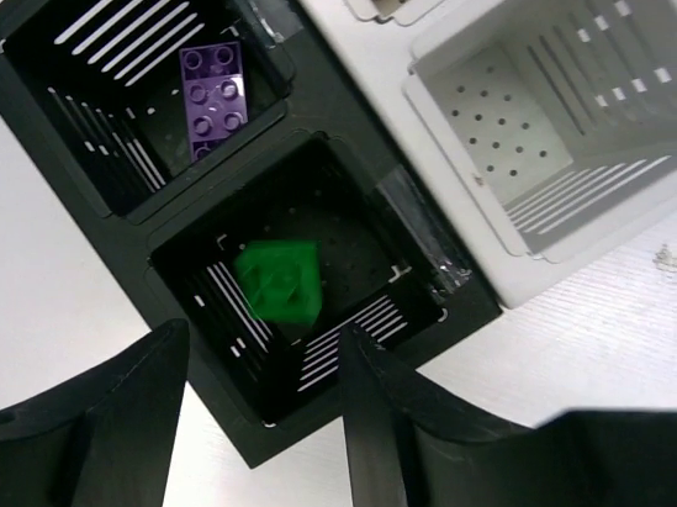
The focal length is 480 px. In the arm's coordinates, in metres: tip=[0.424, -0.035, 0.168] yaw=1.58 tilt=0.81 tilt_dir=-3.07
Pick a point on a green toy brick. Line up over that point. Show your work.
Green toy brick: pixel (279, 281)
Spot straight below the gripper: (280, 294)
Error right in the image ~ -0.001 m
Error up in the image ~ 0.007 m
Image right, in the arm's axes = (cos(yaw), sin(yaw)) = (cos(1.58), sin(1.58)) = (-0.009, 1.000)
Image up, in the arm's axes = (-sin(yaw), cos(yaw)) = (-1.000, -0.009)
Move = error right * image right + error up * image up = -0.001 * (-0.009, 1.000) + 0.007 * (-1.000, -0.009) = (-0.007, -0.001) m
New position = tip + move = (0.424, -0.035) + (-0.007, -0.001) = (0.417, -0.036) m
Distance to move = sqrt((-0.007)**2 + (-0.001)**2) = 0.007 m
Already lined up (within 0.02 m)? 0.007 < 0.02, so yes
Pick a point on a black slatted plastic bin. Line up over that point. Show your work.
Black slatted plastic bin: pixel (243, 432)
Spot straight below the gripper: (280, 294)
Error right in the image ~ -0.008 m
Error up in the image ~ -0.041 m
Image right, in the arm's axes = (cos(yaw), sin(yaw)) = (cos(1.58), sin(1.58)) = (-0.009, 1.000)
Image up, in the arm's axes = (-sin(yaw), cos(yaw)) = (-1.000, -0.009)
Move = error right * image right + error up * image up = -0.008 * (-0.009, 1.000) + (-0.041) * (-1.000, -0.009) = (0.041, -0.008) m
New position = tip + move = (0.424, -0.035) + (0.041, -0.008) = (0.465, -0.043) m
Distance to move = sqrt(0.041**2 + (-0.008)**2) = 0.042 m
Already lined up (within 0.02 m)? 0.042 >= 0.02, so no
